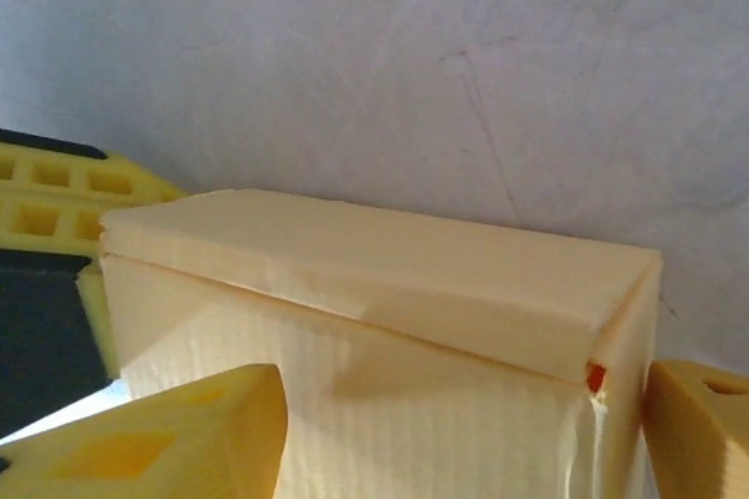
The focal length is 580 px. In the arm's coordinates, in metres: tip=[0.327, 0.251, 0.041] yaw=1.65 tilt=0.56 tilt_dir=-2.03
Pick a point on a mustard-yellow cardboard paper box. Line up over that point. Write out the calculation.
Mustard-yellow cardboard paper box: at (435, 344)
Where the gripper would land: (461, 395)
Gap right in the picture ≈ 0.000 m
Gap up in the picture ≈ 0.013 m
Picture right, in the arm's axes = (cos(yaw), sin(yaw)) = (cos(1.65), sin(1.65)) = (-0.079, 0.997)
Picture up, in the arm's axes = (-sin(yaw), cos(yaw)) = (-0.997, -0.079)
Move = gap right × picture right + gap up × picture up = 0.000 × (-0.079, 0.997) + 0.013 × (-0.997, -0.079) = (-0.013, -0.001) m
Target = tip + move = (0.327, 0.251) + (-0.013, -0.001) = (0.314, 0.250) m
Length of the move = √((-0.013)² + (-0.001)²) = 0.013 m
Already lined up (within 0.02 m)? 0.013 < 0.02, so yes
